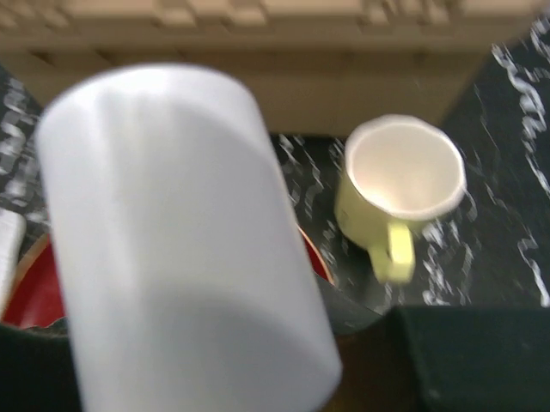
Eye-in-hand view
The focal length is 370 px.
Point [120, 50] vs point [278, 23]: is the first one farther from the camera? (yes/no)
yes

Looking at this photo, is point [278, 115] or point [99, 272] farther from where the picture was taken?
point [278, 115]

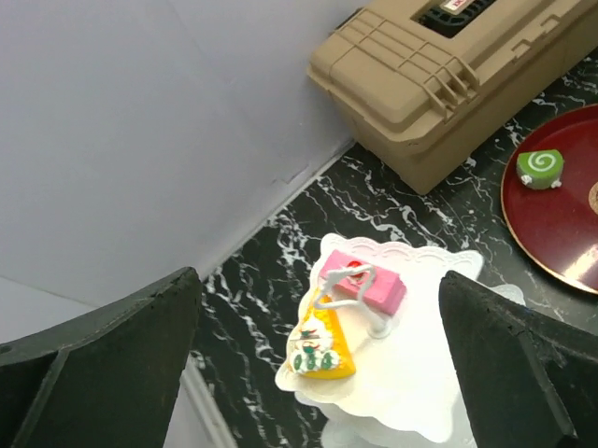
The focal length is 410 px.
Point [15, 406] vs point [381, 388]: is the first one farther from the camera? (yes/no)
no

Looking at this photo, is point [21, 187] or point [238, 394] farther from where the picture was taken?
point [238, 394]

